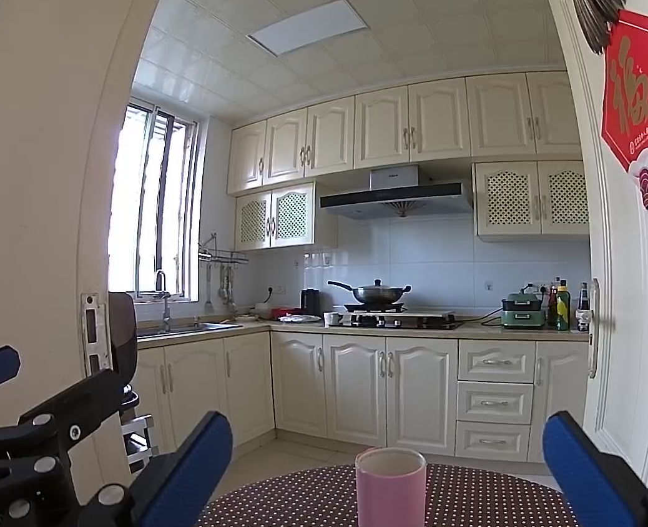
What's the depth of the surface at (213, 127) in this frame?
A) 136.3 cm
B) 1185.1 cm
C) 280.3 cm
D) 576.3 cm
C) 280.3 cm
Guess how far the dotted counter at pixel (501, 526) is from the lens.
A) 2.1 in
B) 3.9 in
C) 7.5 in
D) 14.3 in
D) 14.3 in
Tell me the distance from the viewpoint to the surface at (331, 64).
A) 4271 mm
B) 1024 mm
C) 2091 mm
C) 2091 mm
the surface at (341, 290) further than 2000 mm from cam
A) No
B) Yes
B) Yes
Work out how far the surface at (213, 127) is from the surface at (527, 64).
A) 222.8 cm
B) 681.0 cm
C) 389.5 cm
A) 222.8 cm
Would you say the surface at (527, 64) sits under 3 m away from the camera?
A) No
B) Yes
B) Yes
